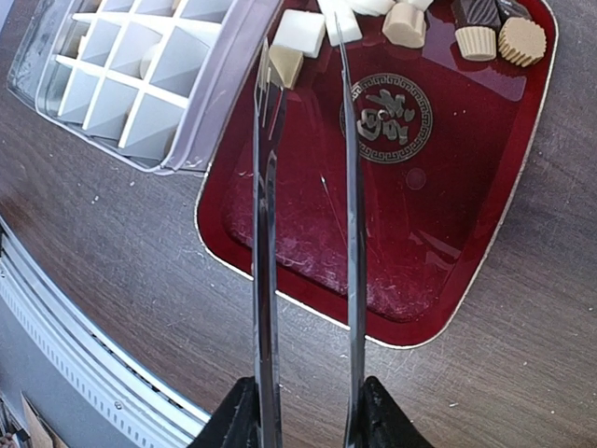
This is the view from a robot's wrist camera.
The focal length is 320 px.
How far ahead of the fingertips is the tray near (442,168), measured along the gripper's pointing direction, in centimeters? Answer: about 10.4 centimeters
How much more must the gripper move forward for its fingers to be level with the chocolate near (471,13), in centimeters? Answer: about 11.2 centimeters
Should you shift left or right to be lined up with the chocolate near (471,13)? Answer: right
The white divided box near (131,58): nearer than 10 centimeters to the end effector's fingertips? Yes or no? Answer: no
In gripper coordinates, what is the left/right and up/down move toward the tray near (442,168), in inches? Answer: right 3.1 inches, then up 1.9 inches
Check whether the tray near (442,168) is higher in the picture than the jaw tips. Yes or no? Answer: yes
